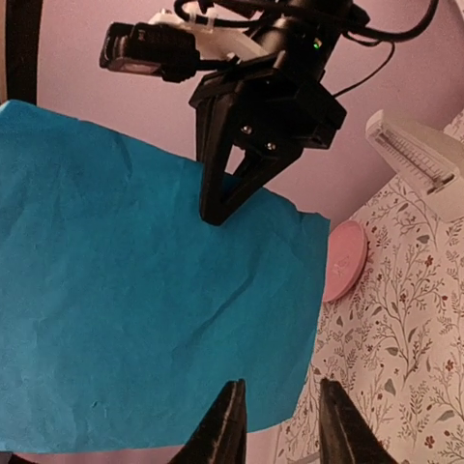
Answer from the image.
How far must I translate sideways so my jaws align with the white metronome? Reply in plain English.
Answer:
I'd say 21.0 centimetres to the right.
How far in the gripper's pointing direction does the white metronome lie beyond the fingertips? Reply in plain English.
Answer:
Estimated 36.5 centimetres.
